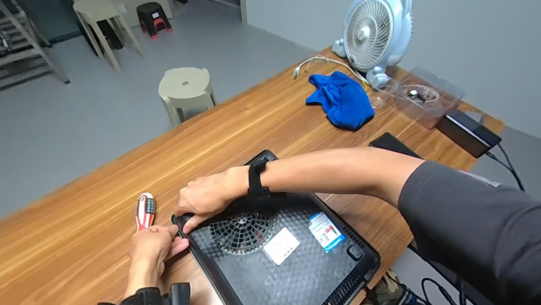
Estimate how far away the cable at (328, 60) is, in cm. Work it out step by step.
Endpoints: (293, 75), (369, 82)
Physical span ≈ 26.9 cm
Apparent span = √((369 - 293)² + (82 - 75)²) = 76 px
Focal length ≈ 230 px
Depth = focal length · physical span / apparent span = 230 · 26.9 / 76 = 81.4 cm
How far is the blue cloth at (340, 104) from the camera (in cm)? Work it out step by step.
Endpoints: (309, 76), (368, 121)
Physical span ≈ 22.0 cm
Apparent span = √((368 - 309)² + (121 - 76)²) = 74 px
Depth = focal length · physical span / apparent span = 230 · 22.0 / 74 = 68.4 cm
